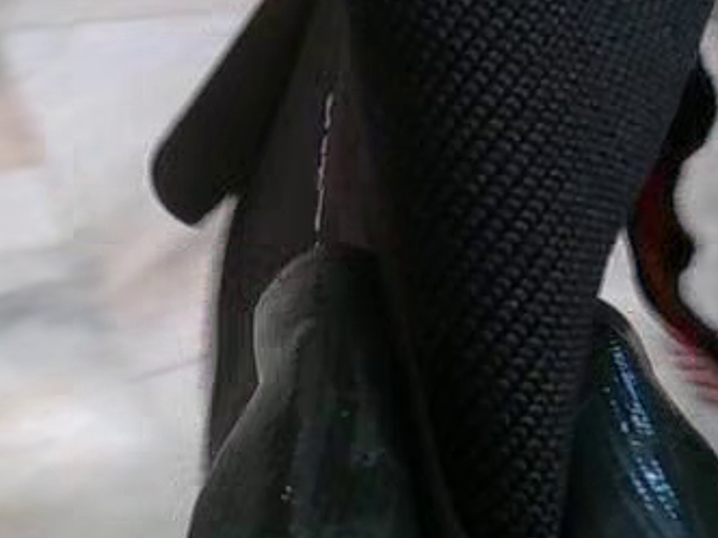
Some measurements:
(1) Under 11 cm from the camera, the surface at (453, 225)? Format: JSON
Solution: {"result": true}
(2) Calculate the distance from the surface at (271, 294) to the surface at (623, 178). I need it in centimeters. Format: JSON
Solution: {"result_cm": 3.3}
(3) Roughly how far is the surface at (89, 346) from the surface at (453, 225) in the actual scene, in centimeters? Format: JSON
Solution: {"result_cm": 86.7}
